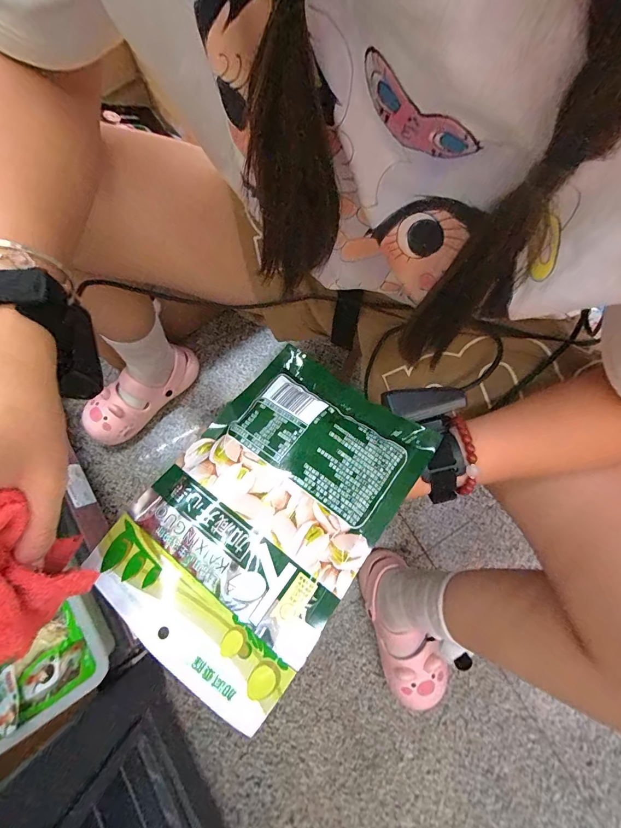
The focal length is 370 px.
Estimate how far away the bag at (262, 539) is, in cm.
28.9
